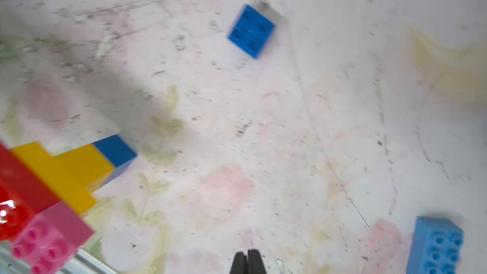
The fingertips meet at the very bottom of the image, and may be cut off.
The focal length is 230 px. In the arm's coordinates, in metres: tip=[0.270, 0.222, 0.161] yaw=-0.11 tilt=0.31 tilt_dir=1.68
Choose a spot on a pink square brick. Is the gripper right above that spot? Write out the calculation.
Pink square brick: pixel (57, 232)
Going straight down, the gripper lands at: (255, 160)
Gap right in the image: about -0.123 m
Gap up in the image: about -0.016 m
Image right, in the arm's axes = (cos(yaw), sin(yaw)) = (cos(-0.11), sin(-0.11)) = (0.994, -0.110)
Image up, in the arm's axes = (-sin(yaw), cos(yaw)) = (0.110, 0.994)
Move = gap right * image right + gap up * image up = -0.123 * (0.994, -0.110) + (-0.016) * (0.110, 0.994) = (-0.124, -0.002) m
New position = tip + move = (0.270, 0.222) + (-0.124, -0.002) = (0.146, 0.220) m
Distance to move = sqrt((-0.124)^2 + (-0.002)^2) = 0.124 m
Lined up (within 0.02 m)? 0.124 >= 0.02, so no
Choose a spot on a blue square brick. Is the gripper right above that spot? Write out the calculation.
Blue square brick: pixel (439, 235)
Going straight down, the gripper lands at: (255, 160)
Gap right in the image: about 0.173 m
Gap up in the image: about -0.056 m
Image right, in the arm's axes = (cos(yaw), sin(yaw)) = (cos(-0.11), sin(-0.11)) = (0.994, -0.110)
Image up, in the arm's axes = (-sin(yaw), cos(yaw)) = (0.110, 0.994)
Move = gap right * image right + gap up * image up = 0.173 * (0.994, -0.110) + (-0.056) * (0.110, 0.994) = (0.166, -0.075) m
New position = tip + move = (0.270, 0.222) + (0.166, -0.075) = (0.436, 0.147) m
Distance to move = sqrt(0.166^2 + (-0.075)^2) = 0.182 m
Lined up (within 0.02 m)? 0.182 >= 0.02, so no
